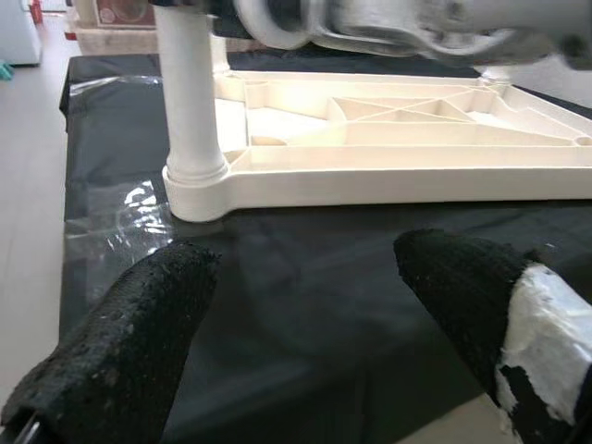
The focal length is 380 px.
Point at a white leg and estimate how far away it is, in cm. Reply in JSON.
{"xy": [196, 162], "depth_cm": 29.2}
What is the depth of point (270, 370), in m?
0.197
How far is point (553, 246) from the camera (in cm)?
30.3
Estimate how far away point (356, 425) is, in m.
0.217
